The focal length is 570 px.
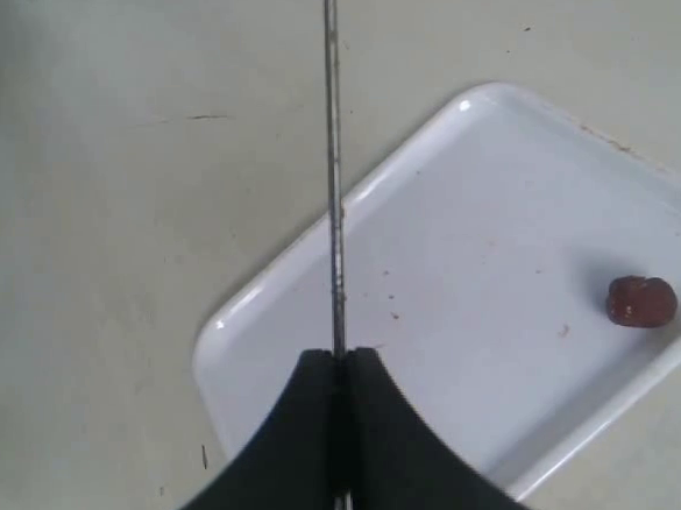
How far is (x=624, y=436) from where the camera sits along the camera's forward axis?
0.237 metres

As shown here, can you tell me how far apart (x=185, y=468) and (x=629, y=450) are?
231mm

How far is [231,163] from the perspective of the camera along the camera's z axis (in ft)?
1.498

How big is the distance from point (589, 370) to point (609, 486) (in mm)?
46

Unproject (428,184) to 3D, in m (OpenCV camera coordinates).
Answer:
(0.053, -0.043, 0.346)

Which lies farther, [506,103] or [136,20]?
[136,20]

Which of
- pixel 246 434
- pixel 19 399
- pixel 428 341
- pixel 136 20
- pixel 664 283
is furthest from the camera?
pixel 136 20

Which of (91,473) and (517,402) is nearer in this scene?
(517,402)

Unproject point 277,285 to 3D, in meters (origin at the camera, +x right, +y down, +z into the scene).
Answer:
(-0.040, 0.020, 0.364)

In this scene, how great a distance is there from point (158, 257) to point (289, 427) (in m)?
0.382

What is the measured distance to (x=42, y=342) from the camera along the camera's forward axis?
0.463 m

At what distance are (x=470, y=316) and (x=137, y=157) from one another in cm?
37.2

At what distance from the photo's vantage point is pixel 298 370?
10.6 centimetres

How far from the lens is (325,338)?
329mm

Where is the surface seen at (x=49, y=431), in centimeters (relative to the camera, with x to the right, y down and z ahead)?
(-20.4, 12.4, 40.8)

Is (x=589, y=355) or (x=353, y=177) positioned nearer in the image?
(x=589, y=355)

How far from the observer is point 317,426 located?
0.286 feet

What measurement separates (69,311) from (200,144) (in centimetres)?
17.4

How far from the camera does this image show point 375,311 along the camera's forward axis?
32.0cm

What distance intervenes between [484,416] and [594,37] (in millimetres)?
231

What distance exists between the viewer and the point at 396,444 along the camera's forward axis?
82 mm

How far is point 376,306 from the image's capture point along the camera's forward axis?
1.055ft

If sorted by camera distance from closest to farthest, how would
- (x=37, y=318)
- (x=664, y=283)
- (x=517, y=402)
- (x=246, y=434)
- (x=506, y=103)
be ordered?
(x=664, y=283) < (x=517, y=402) < (x=246, y=434) < (x=506, y=103) < (x=37, y=318)
